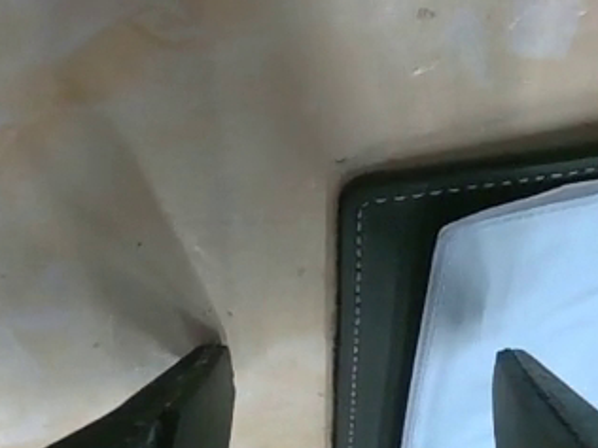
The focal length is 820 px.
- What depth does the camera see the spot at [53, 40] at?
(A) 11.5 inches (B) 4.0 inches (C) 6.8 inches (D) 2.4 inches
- (B) 4.0 inches
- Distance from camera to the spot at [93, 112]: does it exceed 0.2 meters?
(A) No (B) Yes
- (A) No
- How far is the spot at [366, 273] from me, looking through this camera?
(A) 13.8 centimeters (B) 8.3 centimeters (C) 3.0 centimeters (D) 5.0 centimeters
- (A) 13.8 centimeters
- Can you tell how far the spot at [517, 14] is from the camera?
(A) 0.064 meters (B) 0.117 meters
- (B) 0.117 meters
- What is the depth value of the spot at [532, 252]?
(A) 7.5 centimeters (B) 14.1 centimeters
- (B) 14.1 centimeters
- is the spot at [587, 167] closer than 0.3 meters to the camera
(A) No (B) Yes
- (B) Yes
